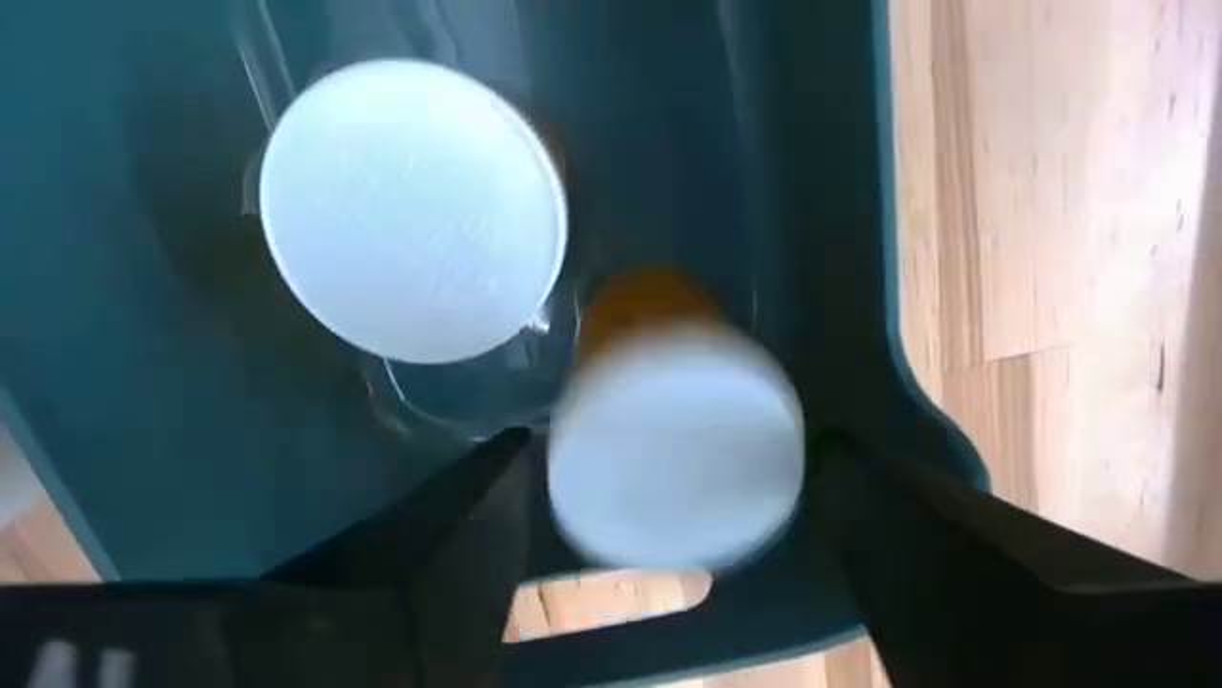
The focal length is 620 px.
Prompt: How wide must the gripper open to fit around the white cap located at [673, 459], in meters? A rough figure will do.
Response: The white cap located at [673, 459]: about 0.04 meters.

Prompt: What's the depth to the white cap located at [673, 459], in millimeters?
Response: About 90 millimeters.

